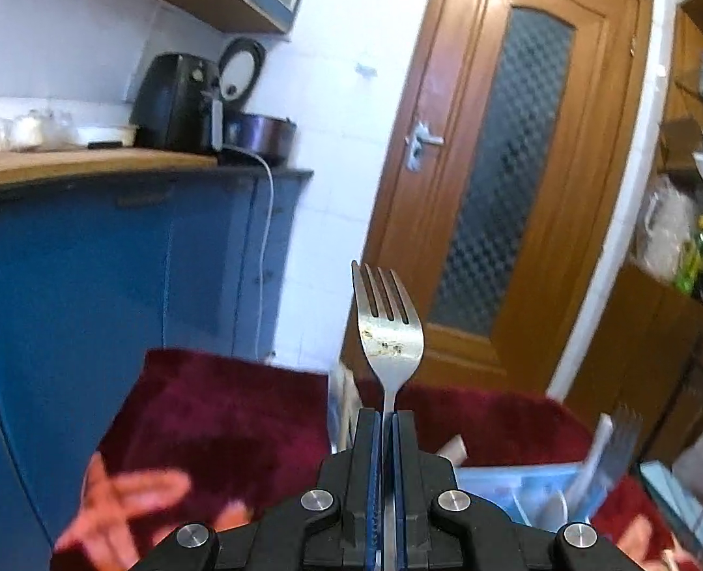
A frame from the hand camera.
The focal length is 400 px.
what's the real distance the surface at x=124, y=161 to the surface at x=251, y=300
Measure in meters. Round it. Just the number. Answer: 0.79
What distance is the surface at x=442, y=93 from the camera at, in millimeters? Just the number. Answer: 1275
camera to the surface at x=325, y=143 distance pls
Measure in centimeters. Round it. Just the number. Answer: 143
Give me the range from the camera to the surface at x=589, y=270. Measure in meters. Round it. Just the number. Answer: 1.32
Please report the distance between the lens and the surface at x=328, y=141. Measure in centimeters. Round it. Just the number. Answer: 143
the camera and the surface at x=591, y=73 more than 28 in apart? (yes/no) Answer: yes
